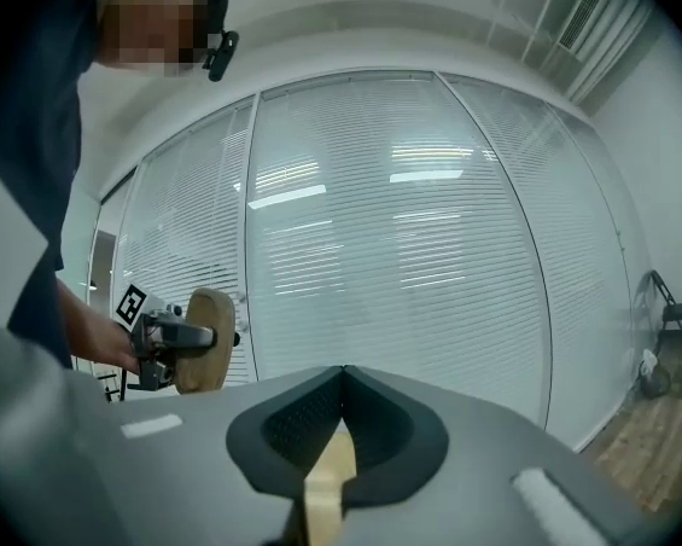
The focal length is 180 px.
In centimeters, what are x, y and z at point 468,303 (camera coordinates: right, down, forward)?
(41.0, 9.7, 50.8)

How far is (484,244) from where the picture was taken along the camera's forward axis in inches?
21.06

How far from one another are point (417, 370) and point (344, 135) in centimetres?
92.3

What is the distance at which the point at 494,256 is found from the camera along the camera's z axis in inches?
20.60

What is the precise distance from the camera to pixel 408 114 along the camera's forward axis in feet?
2.20

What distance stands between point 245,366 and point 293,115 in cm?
112.3

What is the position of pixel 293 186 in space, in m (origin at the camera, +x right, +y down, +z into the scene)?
(-0.178, -0.328, 0.646)

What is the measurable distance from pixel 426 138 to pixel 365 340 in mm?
838

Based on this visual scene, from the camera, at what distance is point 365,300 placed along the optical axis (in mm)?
547

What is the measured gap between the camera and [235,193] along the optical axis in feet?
2.21

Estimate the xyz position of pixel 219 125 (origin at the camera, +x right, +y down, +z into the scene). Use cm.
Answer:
(-73.4, -89.5, 80.4)

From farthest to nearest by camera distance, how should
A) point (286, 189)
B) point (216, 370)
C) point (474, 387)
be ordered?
point (286, 189)
point (474, 387)
point (216, 370)

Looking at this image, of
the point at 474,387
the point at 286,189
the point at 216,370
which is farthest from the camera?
the point at 286,189

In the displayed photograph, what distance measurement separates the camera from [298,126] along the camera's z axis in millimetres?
712

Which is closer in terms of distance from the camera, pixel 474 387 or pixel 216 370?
pixel 216 370

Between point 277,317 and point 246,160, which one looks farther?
point 246,160

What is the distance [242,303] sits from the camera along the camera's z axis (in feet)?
1.89

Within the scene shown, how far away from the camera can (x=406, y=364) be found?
0.50 m

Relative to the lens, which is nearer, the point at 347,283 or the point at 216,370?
the point at 216,370

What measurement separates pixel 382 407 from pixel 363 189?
2.160ft

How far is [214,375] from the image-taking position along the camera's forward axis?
7.81 inches

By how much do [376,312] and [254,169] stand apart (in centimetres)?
75.5

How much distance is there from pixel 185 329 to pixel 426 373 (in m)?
0.60
